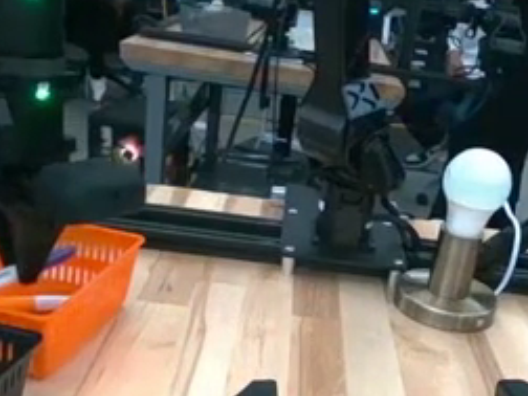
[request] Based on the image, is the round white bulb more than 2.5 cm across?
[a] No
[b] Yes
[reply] [b]
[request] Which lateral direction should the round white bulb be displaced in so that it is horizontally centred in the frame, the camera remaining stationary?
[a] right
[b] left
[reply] [b]
